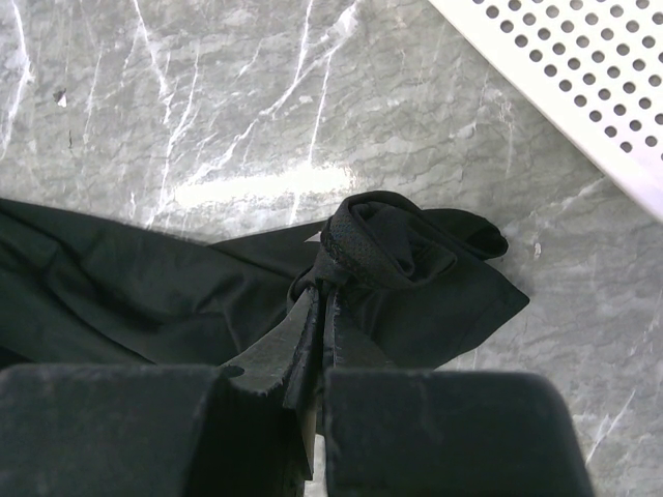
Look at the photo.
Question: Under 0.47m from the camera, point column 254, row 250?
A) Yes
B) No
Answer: A

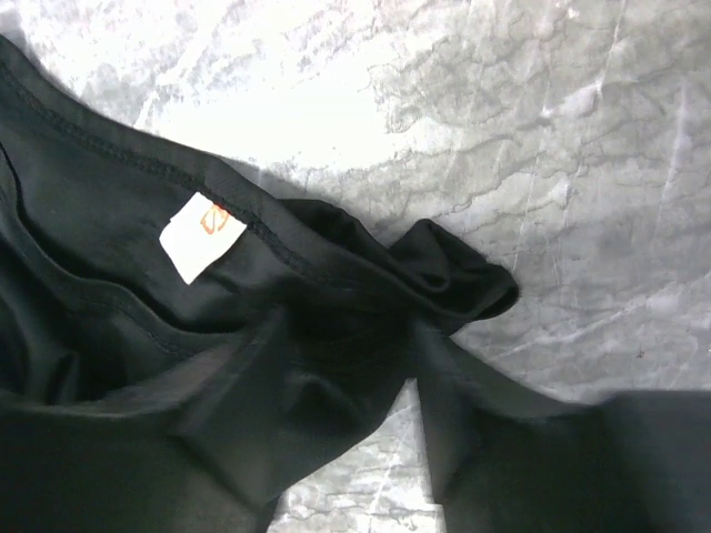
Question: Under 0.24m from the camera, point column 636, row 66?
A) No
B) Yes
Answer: B

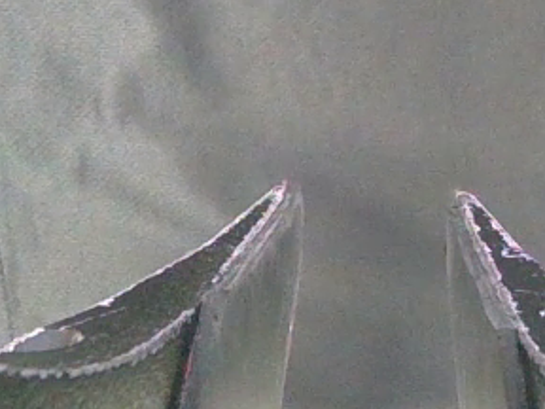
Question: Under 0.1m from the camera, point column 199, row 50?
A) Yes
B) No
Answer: B

